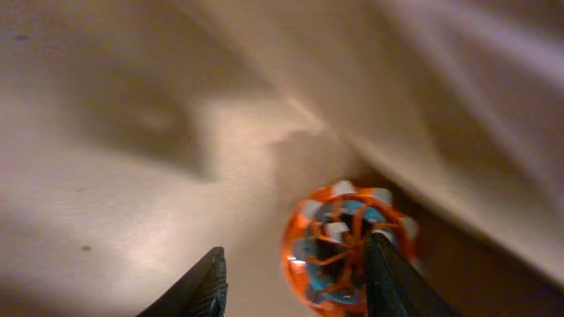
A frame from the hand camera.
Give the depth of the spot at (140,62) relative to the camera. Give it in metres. Around 0.102 m.
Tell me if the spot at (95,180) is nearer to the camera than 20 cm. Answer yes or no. Yes.
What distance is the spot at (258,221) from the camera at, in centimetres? Looks like 12.6 cm.
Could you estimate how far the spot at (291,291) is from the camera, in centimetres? Roughly 13.9 cm from the viewpoint.
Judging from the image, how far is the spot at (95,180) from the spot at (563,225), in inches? It's about 9.8 in.
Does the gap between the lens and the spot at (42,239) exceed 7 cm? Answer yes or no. Yes.
